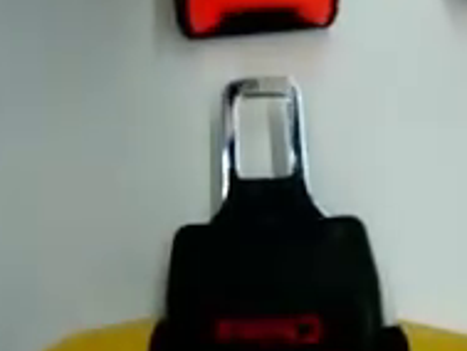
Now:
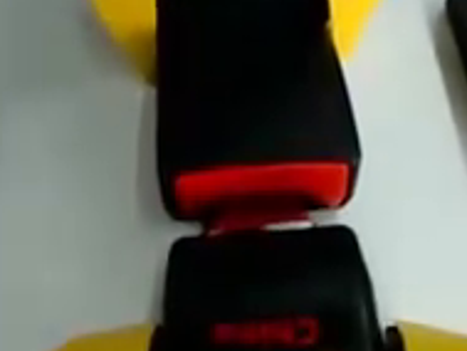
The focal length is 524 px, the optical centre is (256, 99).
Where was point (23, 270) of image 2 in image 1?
[49, 84]
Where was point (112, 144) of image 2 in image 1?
out of view
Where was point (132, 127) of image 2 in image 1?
out of view
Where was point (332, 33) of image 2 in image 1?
out of view
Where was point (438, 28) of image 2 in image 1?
out of view
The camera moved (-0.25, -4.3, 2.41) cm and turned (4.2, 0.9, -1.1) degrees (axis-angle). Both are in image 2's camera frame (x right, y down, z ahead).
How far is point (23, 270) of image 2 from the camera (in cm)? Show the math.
In image 1: (49, 84)
Lens distortion: too large to triangulate
Estimated depth: about 13.2 cm
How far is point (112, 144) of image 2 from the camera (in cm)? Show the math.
In image 1: out of view, so can't triangulate
Estimated depth: about 15.3 cm
